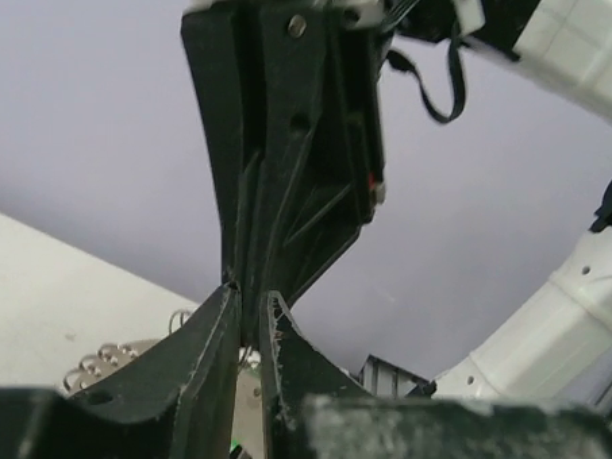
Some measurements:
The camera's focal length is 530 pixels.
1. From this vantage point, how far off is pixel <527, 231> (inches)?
27.3
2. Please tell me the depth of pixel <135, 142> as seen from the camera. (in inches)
29.5
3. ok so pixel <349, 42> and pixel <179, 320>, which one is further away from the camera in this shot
pixel <179, 320>
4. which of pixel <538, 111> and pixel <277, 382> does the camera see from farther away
pixel <538, 111>
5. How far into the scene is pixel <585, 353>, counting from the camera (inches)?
16.0
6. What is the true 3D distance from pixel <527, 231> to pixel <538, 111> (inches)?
5.9
